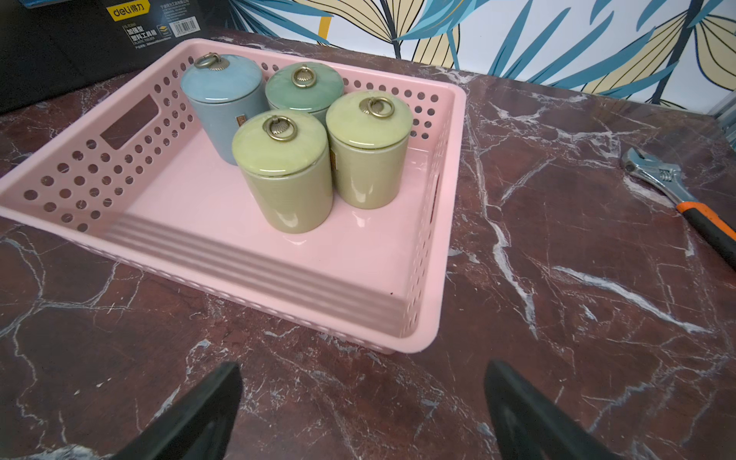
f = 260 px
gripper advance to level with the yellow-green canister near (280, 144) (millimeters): 148
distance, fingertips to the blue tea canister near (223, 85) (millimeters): 277
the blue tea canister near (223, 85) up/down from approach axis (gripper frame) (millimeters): 90 up
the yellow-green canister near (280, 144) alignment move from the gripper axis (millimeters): 67 left and 50 up
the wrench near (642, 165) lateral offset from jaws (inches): 13.5 right
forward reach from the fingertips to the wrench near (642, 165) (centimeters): 25.5
